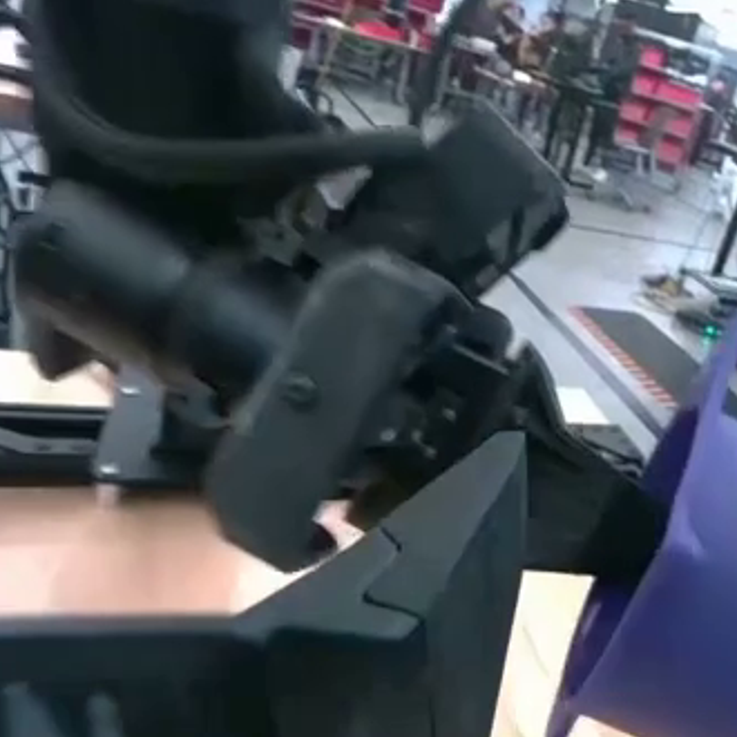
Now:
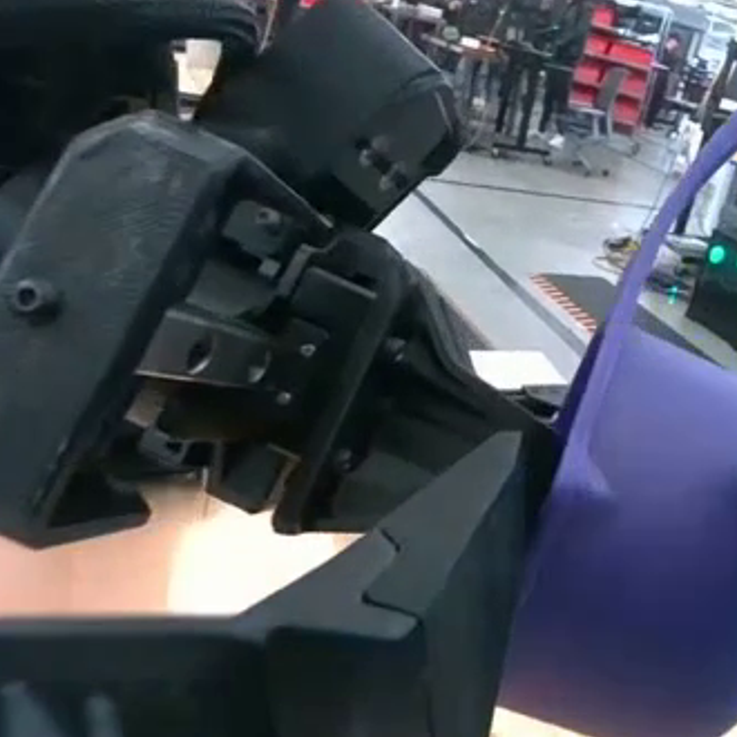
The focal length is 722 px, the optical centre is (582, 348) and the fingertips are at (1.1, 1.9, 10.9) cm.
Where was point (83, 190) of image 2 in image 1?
[337, 312]
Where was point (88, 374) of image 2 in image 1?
[336, 448]
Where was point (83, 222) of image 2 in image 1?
[336, 336]
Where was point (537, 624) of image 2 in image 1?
[630, 657]
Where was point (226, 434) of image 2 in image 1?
[376, 477]
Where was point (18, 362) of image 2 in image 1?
[288, 438]
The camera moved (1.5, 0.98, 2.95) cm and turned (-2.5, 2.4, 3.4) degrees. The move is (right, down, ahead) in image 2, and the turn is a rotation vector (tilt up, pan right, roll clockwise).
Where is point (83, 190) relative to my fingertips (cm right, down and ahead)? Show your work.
Same point in image 1: (337, 312)
Lens distortion: small
Without the rotation = (337, 312) rotated by (2.5, -2.4, -3.4) degrees = (299, 295)
Shift in x = 299 - 83 = 216 px
Pixels from centre = 299 - 582 = -283 px
Depth = (focal length * move right - pixels from centre * move ahead) / shift = (722 * 1.5 - (-283) * 2.95) / 216 = (1083 - (-834.85)) / 216 = 1917.85 / 216 = 8.9 cm
Right of the camera = (x - centre x) * depth / focal length = (83 - 582) * 8.9 / 722 = -6.2 cm
Down from the camera = (y - centre y) * depth / focal length = (190 - 348) * 8.9 / 722 = -1.9 cm
Offset = (right, down, depth) - fingertips = (-6.2, -1.9, 8.9) - (1.1, 1.9, 10.9) = (-7.3, -3.8, -2.0) cm
Between the fingers? no
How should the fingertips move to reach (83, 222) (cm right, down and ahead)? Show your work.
Same point in image 1: (336, 336)
Lens distortion: small
Without the rotation = (336, 336) rotated by (2.5, -2.4, -3.4) degrees = (300, 320)
Shift in x = 300 - 83 = 217 px
Pixels from centre = 300 - 582 = -282 px
Depth = (focal length * move right - pixels from centre * move ahead) / shift = (722 * 1.5 - (-282) * 2.95) / 217 = (1083 - (-831.9)) / 217 = 1914.9 / 217 = 8.8 cm
Right of the camera = (x - centre x) * depth / focal length = (83 - 582) * 8.8 / 722 = -6.1 cm
Down from the camera = (y - centre y) * depth / focal length = (222 - 348) * 8.8 / 722 = -1.5 cm
Offset = (right, down, depth) - fingertips = (-6.1, -1.5, 8.8) - (1.1, 1.9, 10.9) = (-7.2, -3.4, -2.1) cm
Between the fingers? no
